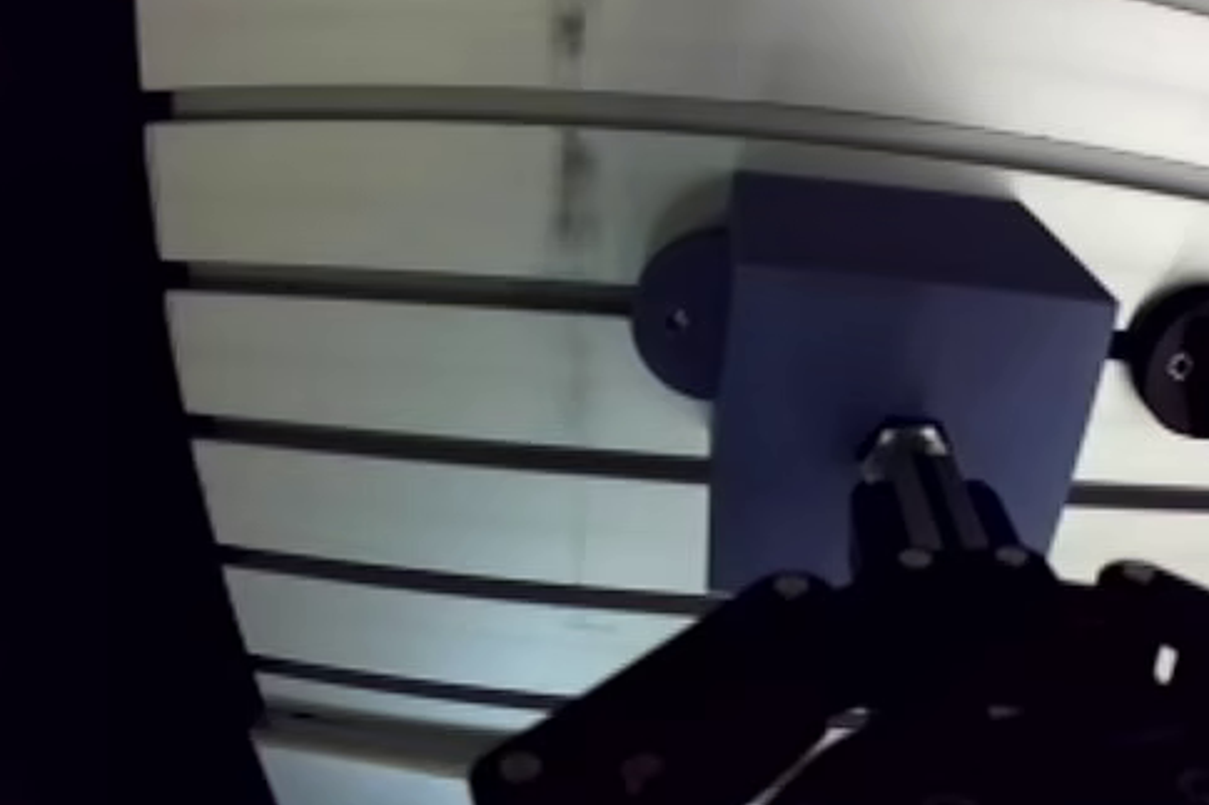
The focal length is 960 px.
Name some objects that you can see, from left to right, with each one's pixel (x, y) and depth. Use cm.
1. dark blue round part: [681, 295]; 23.7 cm
2. dark blue box: [856, 307]; 17.4 cm

